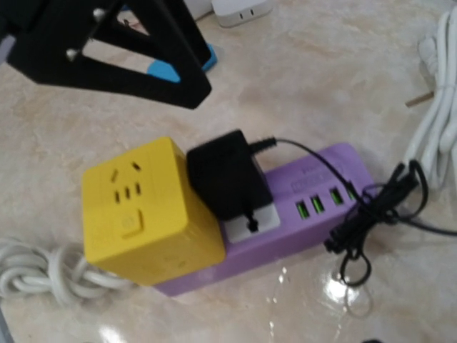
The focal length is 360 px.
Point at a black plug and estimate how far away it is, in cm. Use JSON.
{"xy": [226, 175], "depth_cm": 19.0}
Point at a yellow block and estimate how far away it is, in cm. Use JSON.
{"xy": [151, 232], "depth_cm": 16.9}
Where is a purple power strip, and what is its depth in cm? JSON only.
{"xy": [300, 180], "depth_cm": 22.5}
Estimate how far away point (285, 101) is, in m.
0.308
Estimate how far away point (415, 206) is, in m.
0.222
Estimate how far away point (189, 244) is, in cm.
18.0
